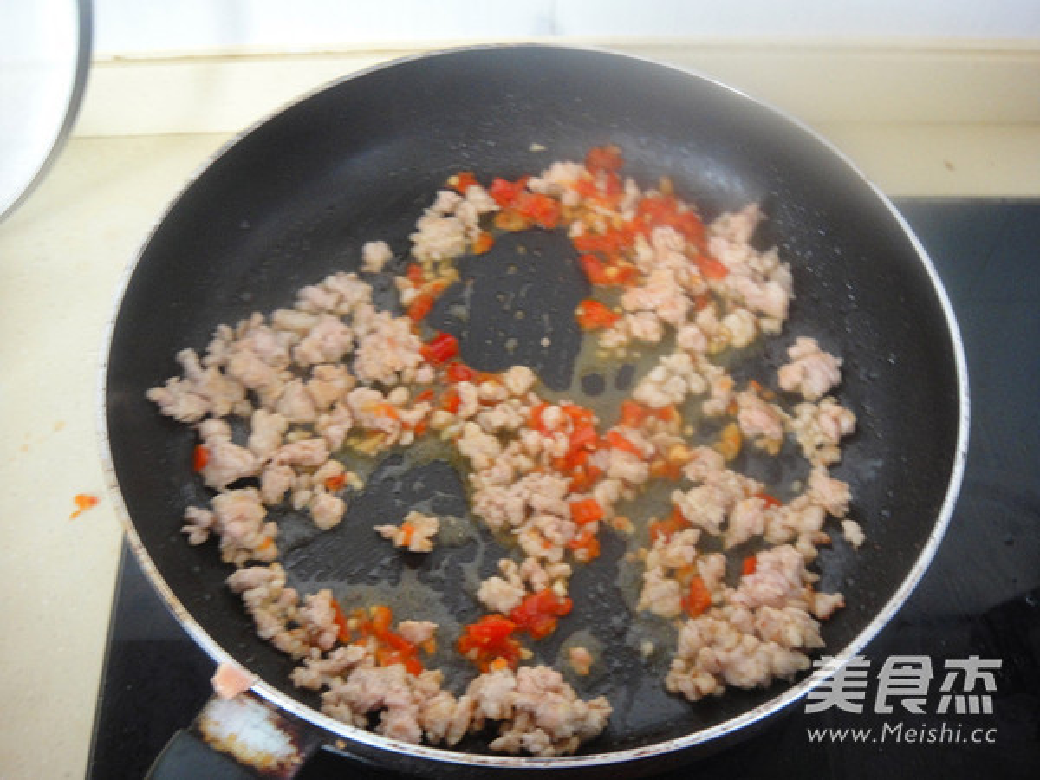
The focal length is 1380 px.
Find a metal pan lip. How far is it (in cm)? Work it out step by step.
Location: (581, 758)
Opposite edges: (110, 487), (962, 467)
Size in the image = √((962 - 110)² + (487 - 467)²) = 852 px
True size ≈ 24.2 cm
Depth = focal length × true size / size in the image = 1380 × 24.2 / 852 = 39.2 cm
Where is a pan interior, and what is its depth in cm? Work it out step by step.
Location: (522, 130)
Opposite edges: (127, 304), (952, 345)
Size in the image = √((952 - 127)² + (345 - 304)²) = 826 px
True size ≈ 30.7 cm
Depth = focal length × true size / size in the image = 1380 × 30.7 / 826 = 51.3 cm
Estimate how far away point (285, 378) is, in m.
0.499
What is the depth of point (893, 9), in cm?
53.9
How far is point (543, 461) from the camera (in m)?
0.485
